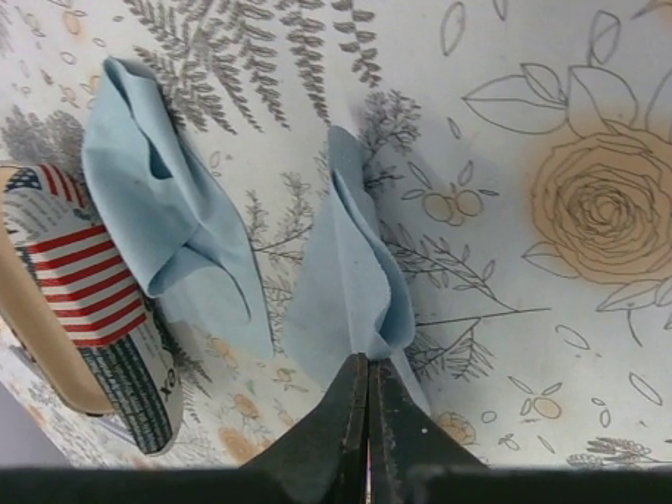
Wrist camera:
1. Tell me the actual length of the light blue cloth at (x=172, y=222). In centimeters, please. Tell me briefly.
The span of the light blue cloth at (x=172, y=222) along its longest direction is 12.7 cm.
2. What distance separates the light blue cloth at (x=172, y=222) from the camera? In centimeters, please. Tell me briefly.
The light blue cloth at (x=172, y=222) is at a depth of 24.2 cm.
